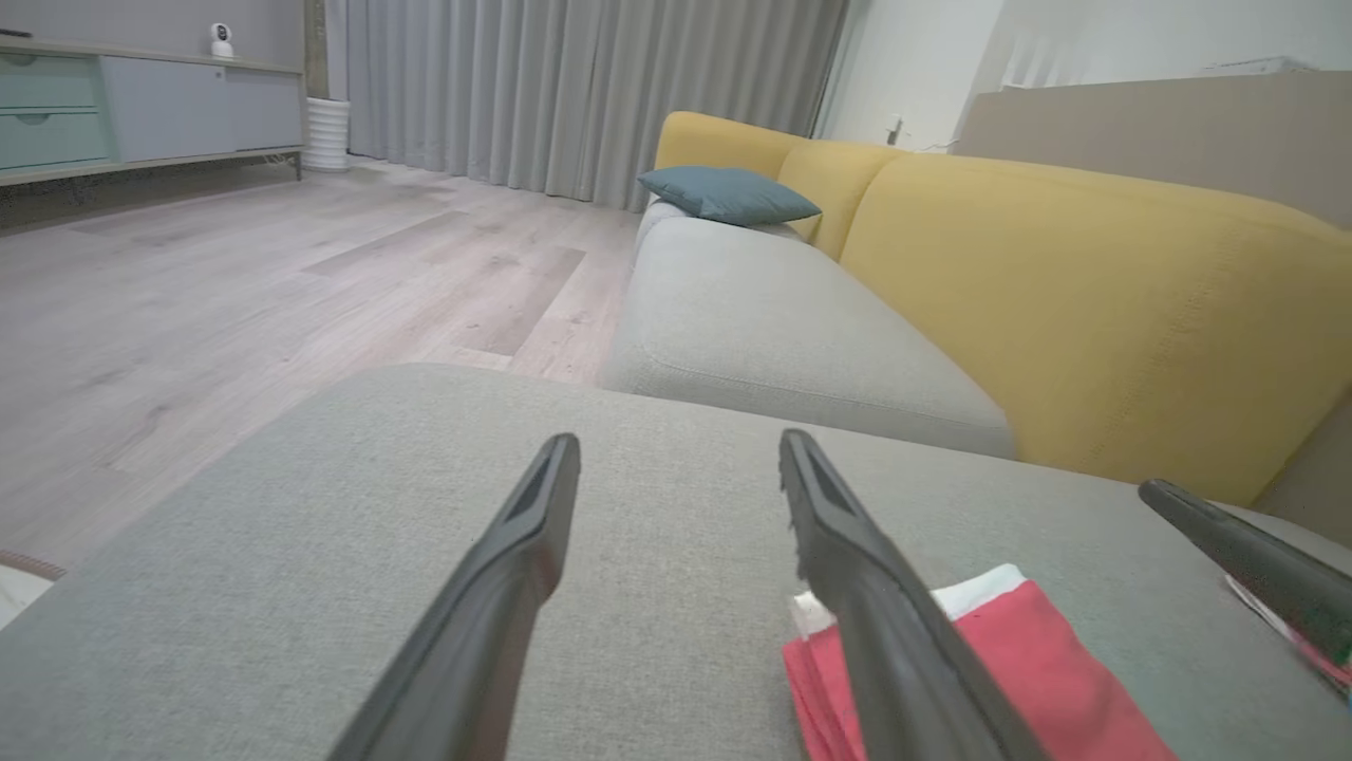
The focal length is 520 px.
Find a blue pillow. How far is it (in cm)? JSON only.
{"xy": [730, 193], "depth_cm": 164.1}
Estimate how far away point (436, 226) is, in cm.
223.3
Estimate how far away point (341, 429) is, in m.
0.354
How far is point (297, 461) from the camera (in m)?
0.317
